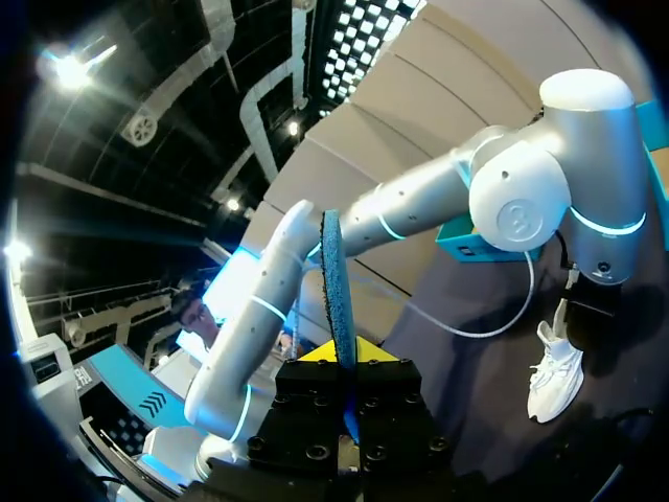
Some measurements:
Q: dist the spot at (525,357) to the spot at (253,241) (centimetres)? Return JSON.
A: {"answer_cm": 207.2}
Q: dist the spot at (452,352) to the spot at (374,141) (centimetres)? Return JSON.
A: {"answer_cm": 196.0}
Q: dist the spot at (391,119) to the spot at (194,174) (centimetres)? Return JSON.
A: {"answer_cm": 445.6}
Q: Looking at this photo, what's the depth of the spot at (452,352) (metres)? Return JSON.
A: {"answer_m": 0.560}
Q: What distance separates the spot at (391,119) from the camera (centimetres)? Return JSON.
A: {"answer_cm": 199.3}
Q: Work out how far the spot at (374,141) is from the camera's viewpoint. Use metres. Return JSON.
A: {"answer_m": 1.926}
